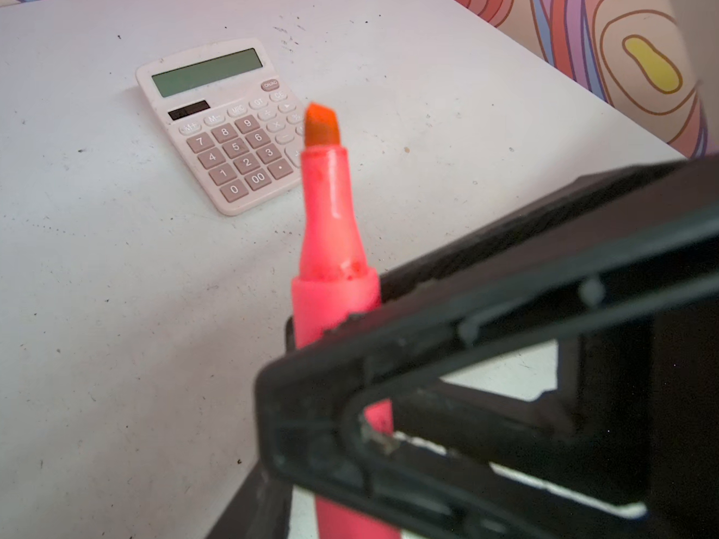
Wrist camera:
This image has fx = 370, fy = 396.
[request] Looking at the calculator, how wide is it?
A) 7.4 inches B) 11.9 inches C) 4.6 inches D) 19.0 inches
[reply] C
